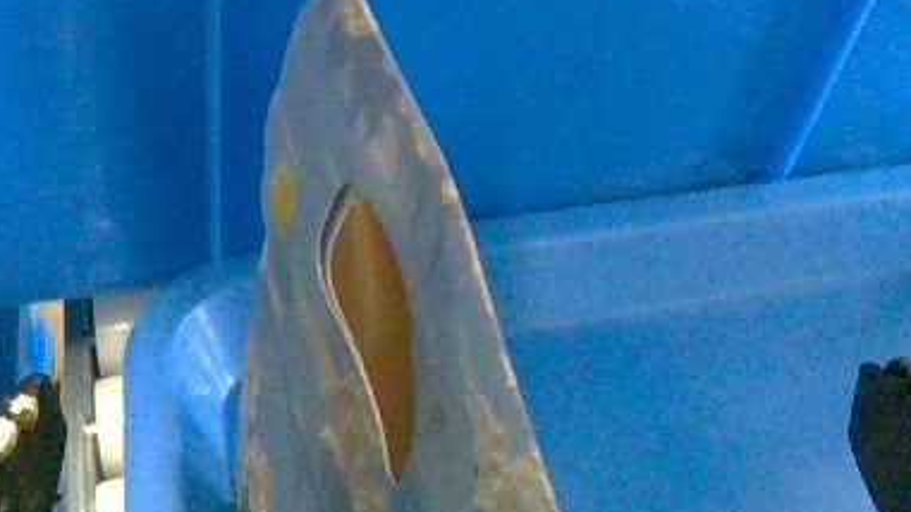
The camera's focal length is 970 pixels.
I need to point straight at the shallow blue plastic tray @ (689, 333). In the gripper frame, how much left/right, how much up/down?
Right 0.088 metres / down 0.126 metres
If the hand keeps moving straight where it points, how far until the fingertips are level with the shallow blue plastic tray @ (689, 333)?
0.164 metres
